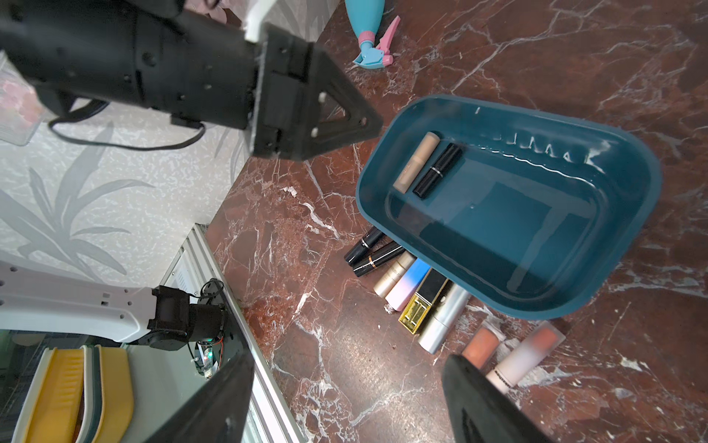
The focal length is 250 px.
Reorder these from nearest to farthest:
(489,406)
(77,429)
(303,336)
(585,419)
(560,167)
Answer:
1. (489,406)
2. (585,419)
3. (560,167)
4. (303,336)
5. (77,429)

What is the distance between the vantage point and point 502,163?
0.295 metres

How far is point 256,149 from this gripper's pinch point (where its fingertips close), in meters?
0.117

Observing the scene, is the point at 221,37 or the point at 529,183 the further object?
the point at 529,183

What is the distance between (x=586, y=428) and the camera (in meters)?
0.204

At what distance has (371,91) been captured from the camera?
0.460m

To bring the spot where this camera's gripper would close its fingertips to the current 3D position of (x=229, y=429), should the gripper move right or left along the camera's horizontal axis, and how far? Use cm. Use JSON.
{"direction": "left", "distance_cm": 3.8}

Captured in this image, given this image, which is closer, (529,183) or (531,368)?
(531,368)

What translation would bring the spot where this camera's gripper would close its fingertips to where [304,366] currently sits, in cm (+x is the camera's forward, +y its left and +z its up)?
(27.6, 6.2, -15.0)

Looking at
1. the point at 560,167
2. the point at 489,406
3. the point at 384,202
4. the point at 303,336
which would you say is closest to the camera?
the point at 489,406

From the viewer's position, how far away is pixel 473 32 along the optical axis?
37.3cm

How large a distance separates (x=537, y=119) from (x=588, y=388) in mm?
222

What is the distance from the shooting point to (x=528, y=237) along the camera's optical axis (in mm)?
260

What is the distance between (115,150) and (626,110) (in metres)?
0.832

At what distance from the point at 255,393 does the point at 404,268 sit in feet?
1.032

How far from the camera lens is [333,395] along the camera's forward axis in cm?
33.3

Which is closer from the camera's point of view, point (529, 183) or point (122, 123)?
point (529, 183)

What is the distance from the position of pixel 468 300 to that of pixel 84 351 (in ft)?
2.902

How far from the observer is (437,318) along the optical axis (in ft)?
0.889

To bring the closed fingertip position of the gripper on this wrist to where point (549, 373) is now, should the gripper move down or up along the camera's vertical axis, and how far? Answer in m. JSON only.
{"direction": "down", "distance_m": 0.076}

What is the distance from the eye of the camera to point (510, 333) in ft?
0.817

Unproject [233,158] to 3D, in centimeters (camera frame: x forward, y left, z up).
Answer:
(69.2, 31.2, 16.7)

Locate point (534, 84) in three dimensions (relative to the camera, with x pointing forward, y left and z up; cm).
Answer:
(30.4, -23.2, 15.8)

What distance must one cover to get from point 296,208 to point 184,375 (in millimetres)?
408

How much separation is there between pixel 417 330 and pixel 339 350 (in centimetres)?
12.5

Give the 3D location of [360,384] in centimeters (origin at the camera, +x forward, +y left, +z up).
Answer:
(31.7, -2.0, -19.2)

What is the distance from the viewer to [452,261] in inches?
11.48
